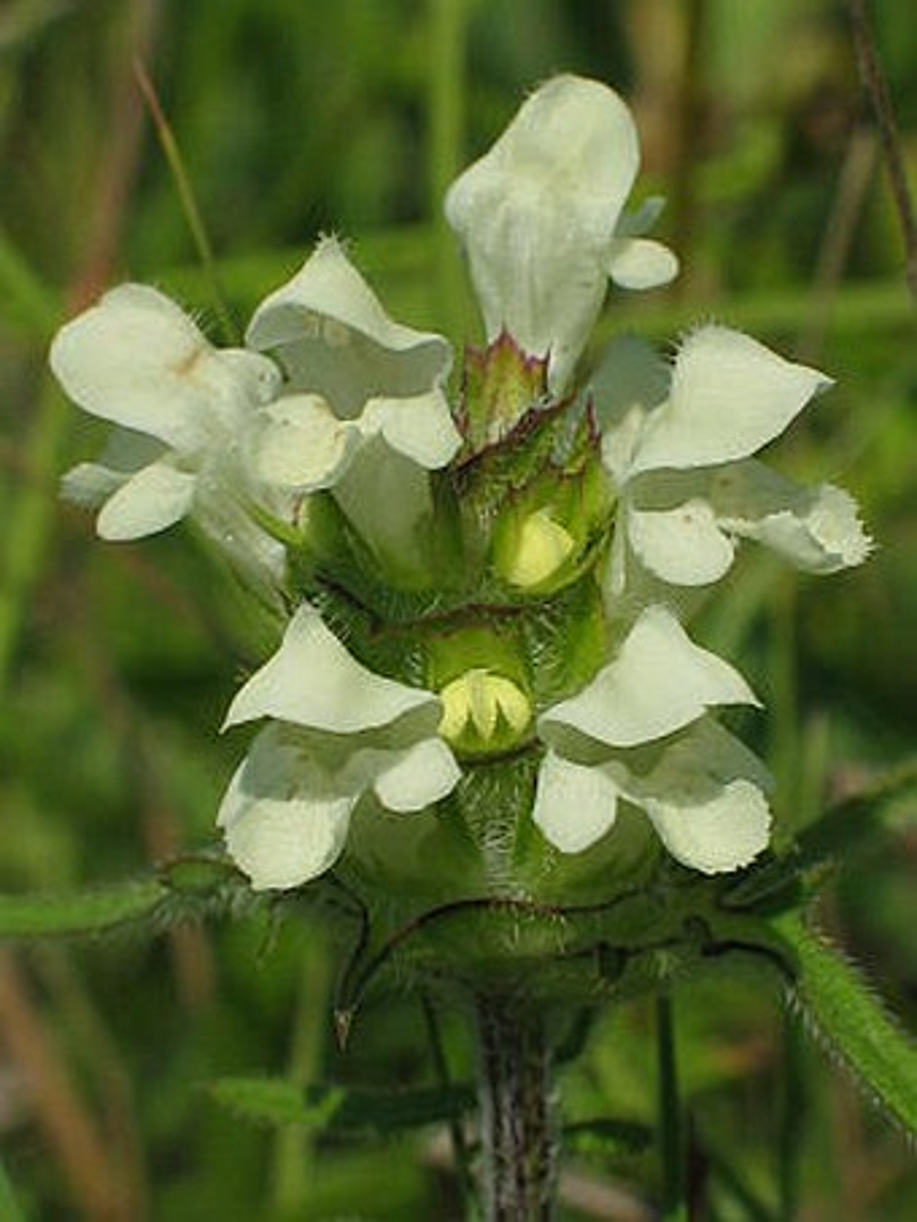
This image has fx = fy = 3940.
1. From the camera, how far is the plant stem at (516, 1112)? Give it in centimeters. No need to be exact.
18
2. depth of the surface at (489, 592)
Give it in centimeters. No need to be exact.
18
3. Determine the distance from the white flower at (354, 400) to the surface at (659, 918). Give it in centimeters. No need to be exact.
3
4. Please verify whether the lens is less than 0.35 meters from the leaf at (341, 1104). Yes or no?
yes
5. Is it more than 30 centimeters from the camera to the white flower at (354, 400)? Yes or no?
no
